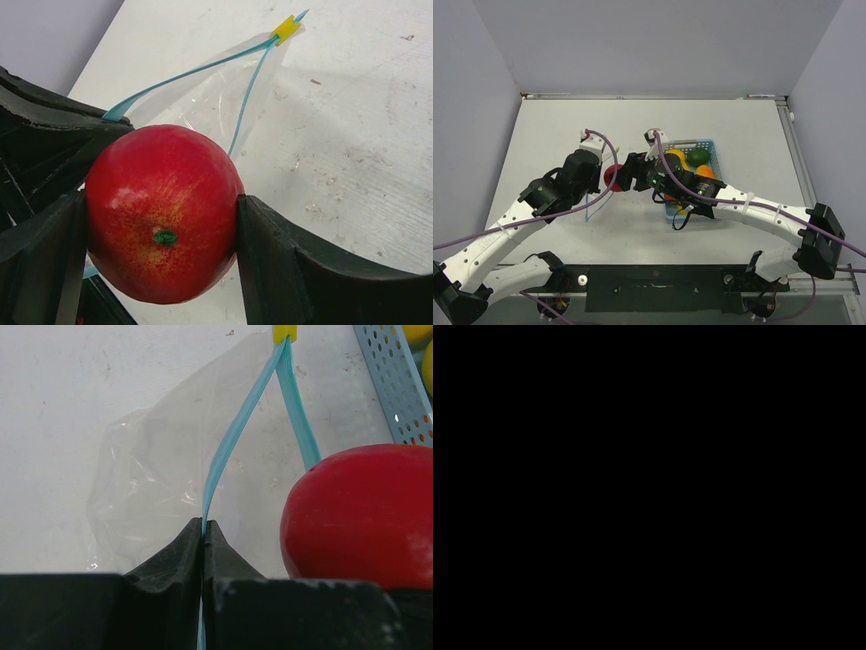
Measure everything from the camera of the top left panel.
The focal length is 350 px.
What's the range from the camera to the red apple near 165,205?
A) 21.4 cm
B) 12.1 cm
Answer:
B
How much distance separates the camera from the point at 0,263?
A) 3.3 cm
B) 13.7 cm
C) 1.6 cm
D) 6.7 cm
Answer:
D
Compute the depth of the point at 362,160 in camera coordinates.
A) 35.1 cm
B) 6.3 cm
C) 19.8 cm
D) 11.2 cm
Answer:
A
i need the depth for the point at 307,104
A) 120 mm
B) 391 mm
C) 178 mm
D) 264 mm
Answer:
B
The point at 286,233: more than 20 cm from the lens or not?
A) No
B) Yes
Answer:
A
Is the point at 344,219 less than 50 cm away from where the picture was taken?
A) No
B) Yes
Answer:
B
